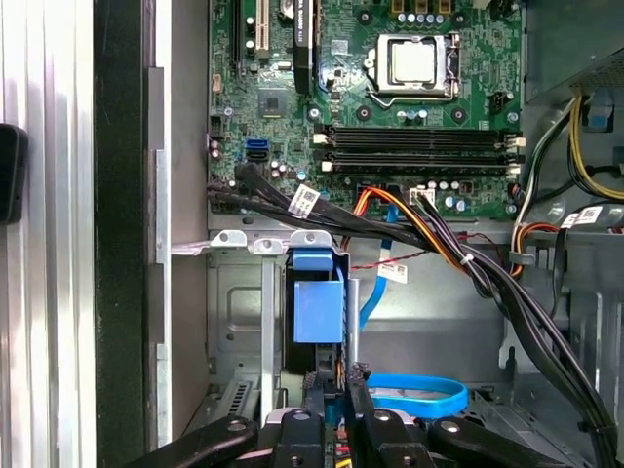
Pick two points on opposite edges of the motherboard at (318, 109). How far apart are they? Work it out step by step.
True span ≈ 24.4 cm
Edges: (209, 109), (520, 109)
Span in the image = 520 − 209 = 311 px
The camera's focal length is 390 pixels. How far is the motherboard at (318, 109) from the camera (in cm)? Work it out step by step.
Depth = focal length × true span / span in the image = 390 × 24.4 / 311 = 30.6 cm
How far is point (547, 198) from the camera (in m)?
0.311
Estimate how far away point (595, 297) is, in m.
0.224
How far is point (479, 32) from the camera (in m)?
0.300
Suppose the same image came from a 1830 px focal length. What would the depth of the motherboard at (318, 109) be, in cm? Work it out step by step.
Depth = focal length × true span / span in the image = 1830 × 24.4 / 311 = 143.6 cm
